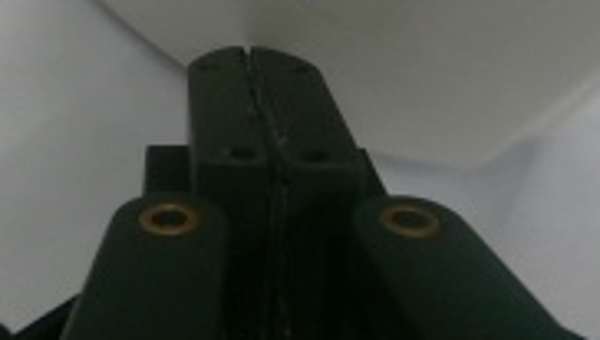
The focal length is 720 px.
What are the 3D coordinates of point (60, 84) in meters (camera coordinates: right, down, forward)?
(-0.040, -0.014, 0.116)

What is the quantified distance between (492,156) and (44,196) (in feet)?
0.236

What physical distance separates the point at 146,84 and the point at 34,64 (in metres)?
0.019

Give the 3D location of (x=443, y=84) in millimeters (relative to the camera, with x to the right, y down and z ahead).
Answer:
(18, -11, 93)

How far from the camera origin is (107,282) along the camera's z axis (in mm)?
62

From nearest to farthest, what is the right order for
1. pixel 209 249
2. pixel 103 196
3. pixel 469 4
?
pixel 209 249, pixel 469 4, pixel 103 196

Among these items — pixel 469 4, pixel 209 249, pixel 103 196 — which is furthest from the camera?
pixel 103 196

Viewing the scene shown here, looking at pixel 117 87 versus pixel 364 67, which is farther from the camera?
pixel 117 87

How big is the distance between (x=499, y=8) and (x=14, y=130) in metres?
0.075

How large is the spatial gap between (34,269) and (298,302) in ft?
0.153

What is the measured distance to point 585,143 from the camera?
0.139 metres

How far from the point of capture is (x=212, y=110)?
87mm

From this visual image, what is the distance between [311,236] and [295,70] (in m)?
0.026

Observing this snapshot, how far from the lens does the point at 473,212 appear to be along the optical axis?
0.128 m

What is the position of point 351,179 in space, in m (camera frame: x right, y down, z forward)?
(0.005, 0.001, 0.079)

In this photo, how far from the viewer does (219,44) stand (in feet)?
0.339

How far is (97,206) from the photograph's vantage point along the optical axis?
111mm

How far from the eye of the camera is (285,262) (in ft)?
0.263

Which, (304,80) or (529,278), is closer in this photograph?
(304,80)

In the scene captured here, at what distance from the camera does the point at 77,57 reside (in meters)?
0.118

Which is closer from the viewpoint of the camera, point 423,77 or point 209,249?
point 209,249

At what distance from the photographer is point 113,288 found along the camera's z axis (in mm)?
61

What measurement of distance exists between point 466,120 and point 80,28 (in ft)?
0.217
